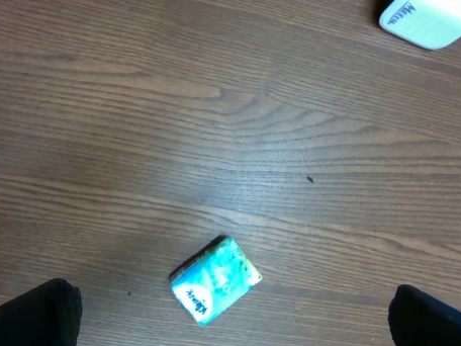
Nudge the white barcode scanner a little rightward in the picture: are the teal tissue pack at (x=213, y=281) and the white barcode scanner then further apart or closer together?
further apart

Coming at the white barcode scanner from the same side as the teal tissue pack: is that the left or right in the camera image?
left

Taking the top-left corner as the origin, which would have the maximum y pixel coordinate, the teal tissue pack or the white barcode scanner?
the teal tissue pack

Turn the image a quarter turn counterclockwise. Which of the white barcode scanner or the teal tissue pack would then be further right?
the teal tissue pack

